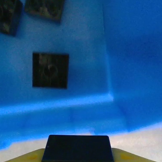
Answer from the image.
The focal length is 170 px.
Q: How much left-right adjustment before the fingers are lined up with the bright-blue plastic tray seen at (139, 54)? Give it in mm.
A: 38 millimetres right
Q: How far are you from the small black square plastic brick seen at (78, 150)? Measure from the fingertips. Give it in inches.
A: about 0.7 inches
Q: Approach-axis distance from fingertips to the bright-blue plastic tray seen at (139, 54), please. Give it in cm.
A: about 3.6 centimetres
